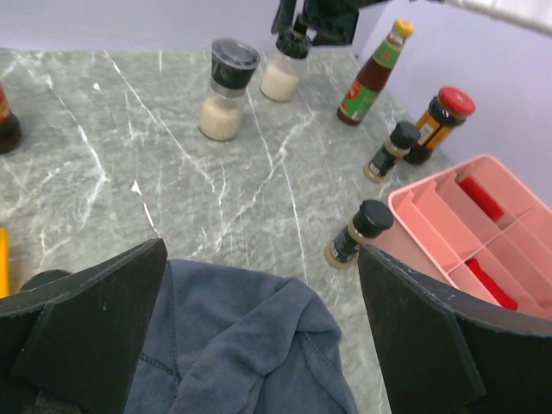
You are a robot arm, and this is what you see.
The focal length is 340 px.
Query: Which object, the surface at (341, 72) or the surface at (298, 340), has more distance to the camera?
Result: The surface at (341, 72)
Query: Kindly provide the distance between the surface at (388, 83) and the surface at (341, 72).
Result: 13.2 cm
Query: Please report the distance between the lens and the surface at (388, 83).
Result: 80.9 cm
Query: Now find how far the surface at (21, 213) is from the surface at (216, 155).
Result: 24.5 cm
